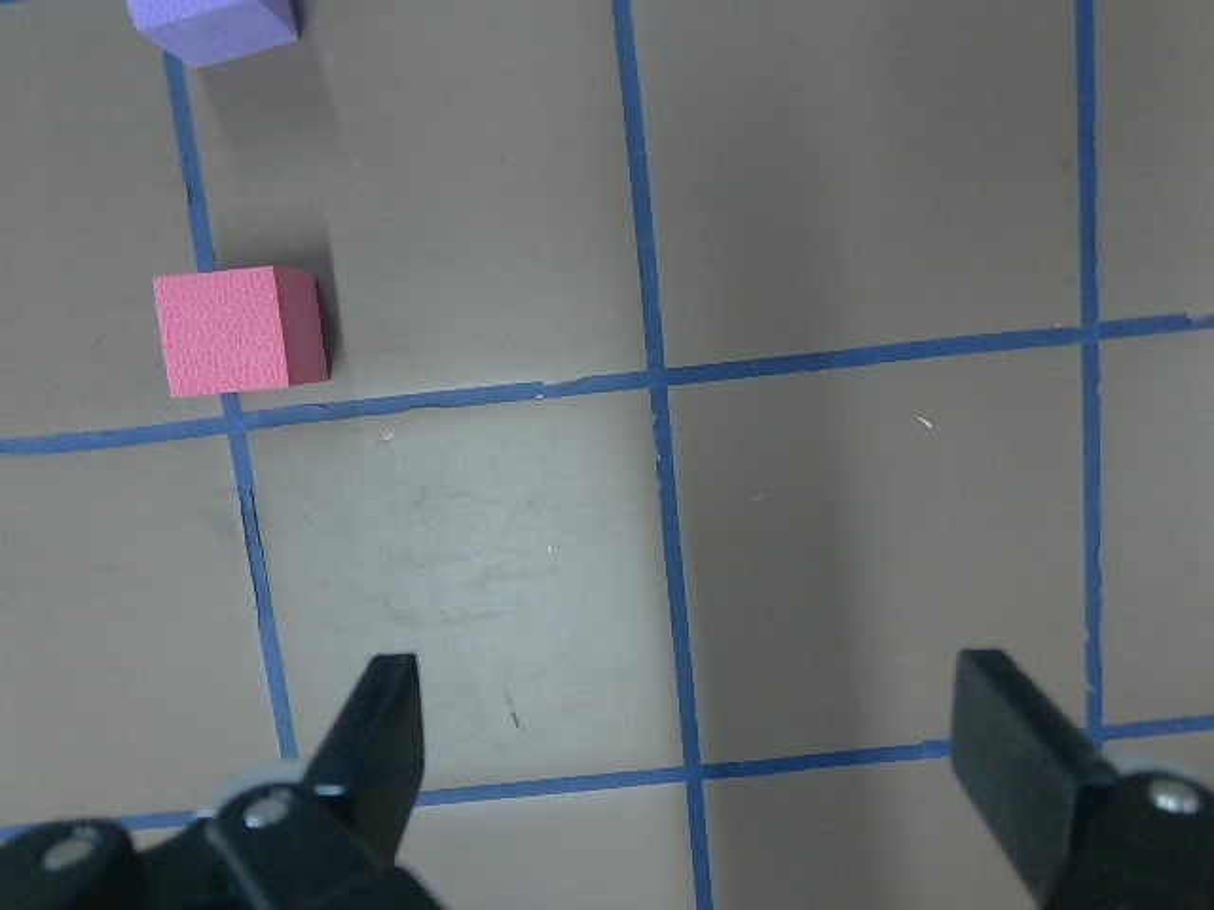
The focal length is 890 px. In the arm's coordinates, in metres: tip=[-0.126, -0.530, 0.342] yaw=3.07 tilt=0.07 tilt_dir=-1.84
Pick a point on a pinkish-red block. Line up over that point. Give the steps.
Pinkish-red block: at (239, 328)
Spot straight below the gripper: (649, 437)
Offset right in the picture ≈ -0.200 m
Offset up in the picture ≈ 0.064 m
Picture right, in the arm's axes = (cos(yaw), sin(yaw)) = (cos(3.07), sin(3.07)) = (-0.997, 0.072)
Picture up, in the arm's axes = (-sin(yaw), cos(yaw)) = (-0.072, -0.997)
Move = offset right × picture right + offset up × picture up = -0.200 × (-0.997, 0.072) + 0.064 × (-0.072, -0.997) = (0.195, -0.078) m
New position = tip + move = (-0.126, -0.530) + (0.195, -0.078) = (0.069, -0.608) m
Length of the move = √(0.195² + (-0.078)²) = 0.210 m
Already lined up (within 0.02 m)? 0.210 ≥ 0.02, so no
